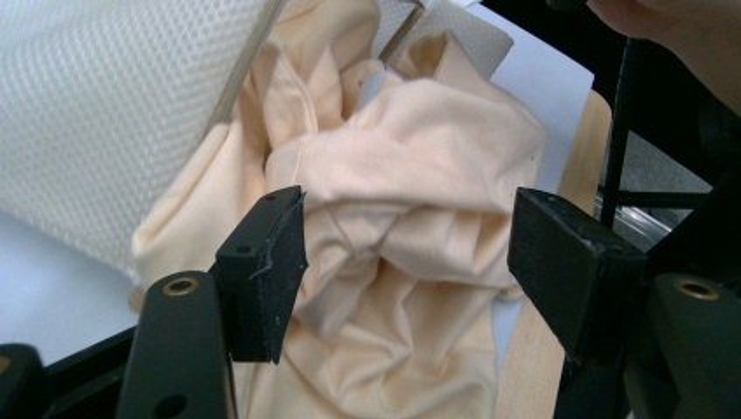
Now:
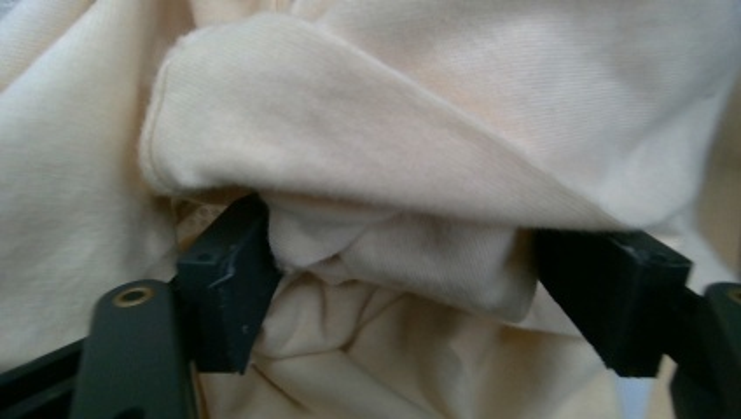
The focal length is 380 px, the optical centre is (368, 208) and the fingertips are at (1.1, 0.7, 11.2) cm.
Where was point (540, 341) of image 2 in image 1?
[456, 288]
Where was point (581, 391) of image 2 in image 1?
[474, 326]
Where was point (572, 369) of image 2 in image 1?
[470, 308]
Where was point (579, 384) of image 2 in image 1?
[473, 320]
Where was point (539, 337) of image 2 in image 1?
[455, 286]
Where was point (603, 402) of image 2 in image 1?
[486, 335]
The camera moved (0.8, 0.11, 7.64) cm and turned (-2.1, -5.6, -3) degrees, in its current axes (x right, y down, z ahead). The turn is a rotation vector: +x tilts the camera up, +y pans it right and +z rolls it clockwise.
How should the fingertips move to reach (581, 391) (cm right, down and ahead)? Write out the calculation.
Match in image 1: (474, 326)
Lens distortion: small
With the camera's turn undone = (474, 326) rotated by (2.1, 5.6, 3) degrees = (508, 321)
Parallax in x = 508 - 581 = -73 px
Pixels from centre = 508 - 368 = 140 px
Depth = (focal length * move right - pixels from centre * move ahead) / parallax = (380 * 0.8 - 140 * 7.64) / (-73) = (304 - 1069.6) / (-73) = -765.6 / (-73) = 10.5 cm
Right of the camera = (x - centre x) * depth / focal length = (581 - 368) * 10.5 / 380 = 5.9 cm
Down from the camera = (y - centre y) * depth / focal length = (391 - 208) * 10.5 / 380 = 5.1 cm
Offset = (right, down, depth) - fingertips = (5.9, 5.1, 10.5) - (1.1, 0.7, 11.2) = (4.8, 4.4, -0.7) cm
If I closed now, would that point be between the fingertips? no
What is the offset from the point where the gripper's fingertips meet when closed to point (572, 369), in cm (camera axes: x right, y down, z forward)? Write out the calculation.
Match in image 1: (470, 308)
Lens distortion: small
With the camera's turn undone = (470, 308) rotated by (2.1, 5.6, 3) degrees = (505, 302)
Parallax in x = 505 - 572 = -67 px
Pixels from centre = 505 - 368 = 137 px
Depth = (focal length * move right - pixels from centre * move ahead) / parallax = (380 * 0.8 - 137 * 7.64) / (-67) = (304 - 1046.68) / (-67) = -742.68 / (-67) = 11.1 cm
Right of the camera = (x - centre x) * depth / focal length = (572 - 368) * 11.1 / 380 = 6.0 cm
Down from the camera = (y - centre y) * depth / focal length = (369 - 208) * 11.1 / 380 = 4.7 cm
Offset = (right, down, depth) - fingertips = (6.0, 4.7, 11.1) - (1.1, 0.7, 11.2) = (4.9, 4.0, -0.1) cm
If I closed now, would that point be between the fingertips? no
